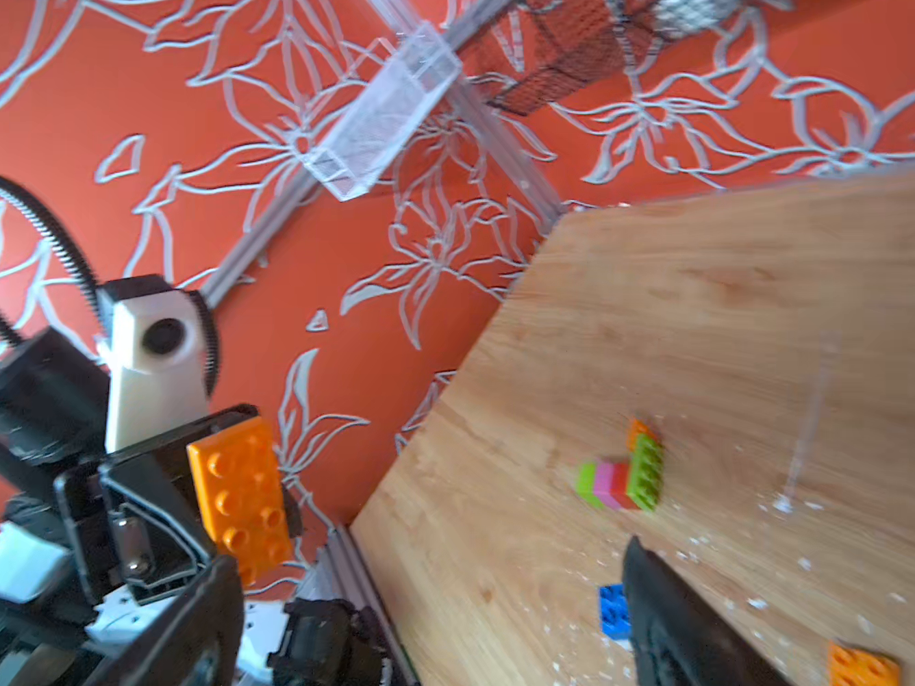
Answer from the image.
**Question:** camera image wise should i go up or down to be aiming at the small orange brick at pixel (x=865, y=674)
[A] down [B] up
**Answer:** [A]

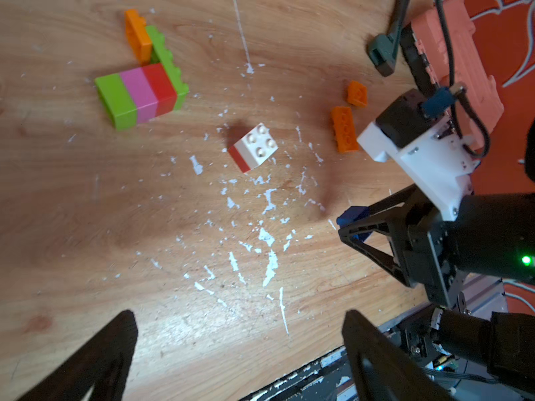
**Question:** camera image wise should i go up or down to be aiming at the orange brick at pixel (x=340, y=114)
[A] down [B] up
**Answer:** [B]

